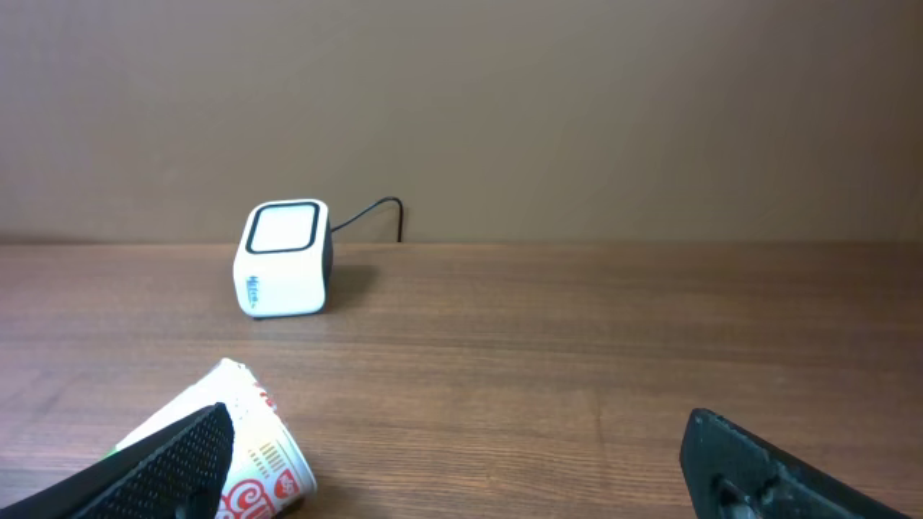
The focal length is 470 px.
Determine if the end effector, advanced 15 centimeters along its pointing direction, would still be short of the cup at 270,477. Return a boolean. False
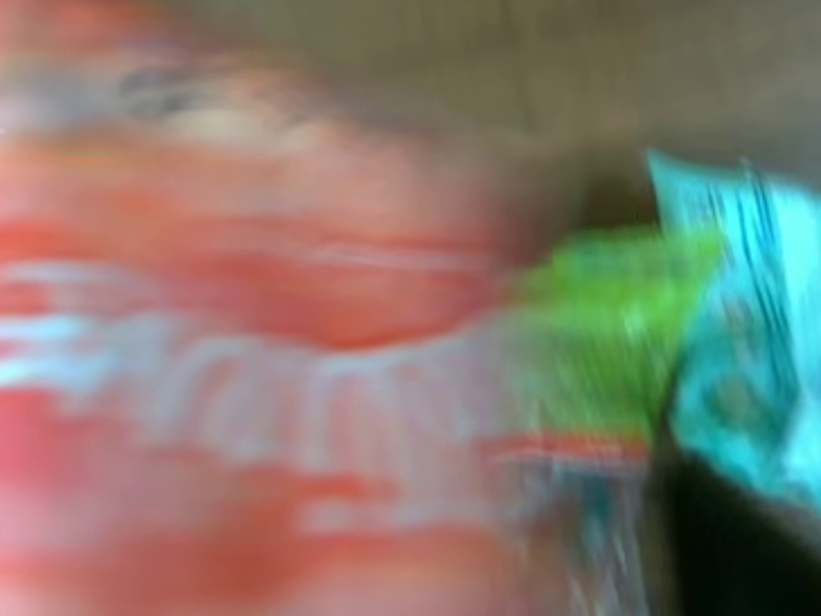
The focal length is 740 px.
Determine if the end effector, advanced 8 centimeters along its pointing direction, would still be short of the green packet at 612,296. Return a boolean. True
